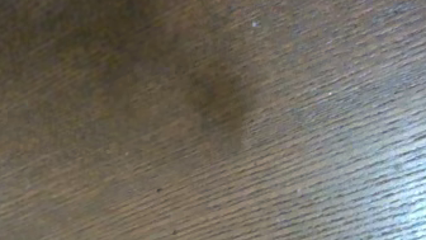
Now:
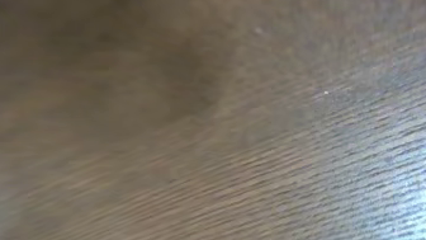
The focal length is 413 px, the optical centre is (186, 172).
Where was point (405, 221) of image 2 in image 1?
[414, 232]
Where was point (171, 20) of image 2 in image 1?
[157, 14]
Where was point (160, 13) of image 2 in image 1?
[144, 5]
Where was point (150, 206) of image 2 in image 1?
[137, 216]
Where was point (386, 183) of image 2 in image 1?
[394, 192]
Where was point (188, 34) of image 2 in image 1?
[176, 29]
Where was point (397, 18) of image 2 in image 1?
[410, 10]
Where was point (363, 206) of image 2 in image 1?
[369, 216]
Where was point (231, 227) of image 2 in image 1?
[226, 239]
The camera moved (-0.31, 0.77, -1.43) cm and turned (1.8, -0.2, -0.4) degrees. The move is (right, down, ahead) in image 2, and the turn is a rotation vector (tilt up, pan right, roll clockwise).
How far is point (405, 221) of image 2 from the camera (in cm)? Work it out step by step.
Match in image 1: (414, 232)
Lens distortion: small
With the camera's turn undone = (414, 232) rotated by (-1.8, 0.2, 0.4) degrees = (417, 247)
Disparity in y = 247 - 221 = 26 px
Pixels from centre = 247 - 172 = 75 px
Depth = (focal length * move down - pixels from centre * move ahead) / disparity = (413 * 0.77 - 75 * (-1.43)) / 26 = (318.01 - (-107.25)) / 26 = 425.26 / 26 = 16.4 cm
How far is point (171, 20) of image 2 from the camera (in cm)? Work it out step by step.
Match in image 1: (157, 14)
Lens distortion: small
With the camera's turn undone = (157, 14) rotated by (-1.8, 0.2, 0.4) degrees = (160, 29)
Disparity in x = 160 - 171 = -11 px
Pixels from centre = 160 - 186 = -26 px
Depth = (focal length * move right - pixels from centre * move ahead) / disparity = (413 * (-0.31) - (-26) * (-1.43)) / (-11) = (-128.03 - 37.18) / (-11) = -165.21 / (-11) = 15.0 cm
